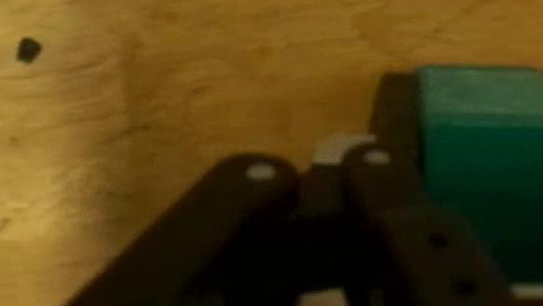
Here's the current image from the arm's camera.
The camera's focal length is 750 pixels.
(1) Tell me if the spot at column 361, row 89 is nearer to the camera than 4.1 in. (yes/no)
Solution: no
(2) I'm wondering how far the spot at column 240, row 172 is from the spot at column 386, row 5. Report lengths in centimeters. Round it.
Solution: It's about 6 cm.
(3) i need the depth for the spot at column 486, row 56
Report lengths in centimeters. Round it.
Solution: About 16 cm.
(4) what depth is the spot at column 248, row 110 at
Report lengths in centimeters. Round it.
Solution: Roughly 17 cm from the viewpoint.
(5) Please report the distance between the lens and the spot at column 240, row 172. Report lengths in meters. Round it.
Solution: Depth: 0.12 m.
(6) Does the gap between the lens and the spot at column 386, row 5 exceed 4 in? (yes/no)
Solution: yes
